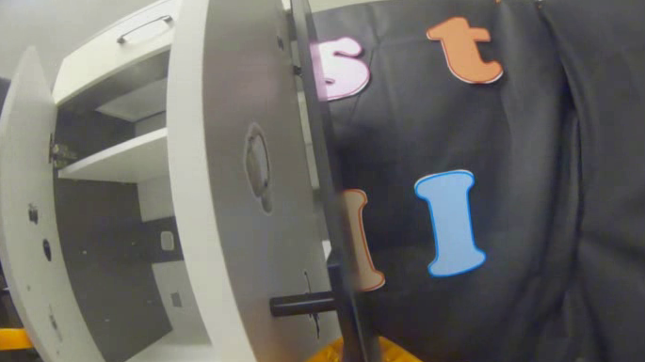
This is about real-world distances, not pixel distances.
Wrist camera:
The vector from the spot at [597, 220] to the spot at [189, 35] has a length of 0.763 meters.
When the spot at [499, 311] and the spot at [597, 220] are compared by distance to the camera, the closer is the spot at [597, 220].
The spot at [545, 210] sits 0.541 meters from the camera.
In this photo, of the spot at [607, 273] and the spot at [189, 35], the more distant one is the spot at [607, 273].
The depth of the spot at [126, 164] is 0.454 meters.
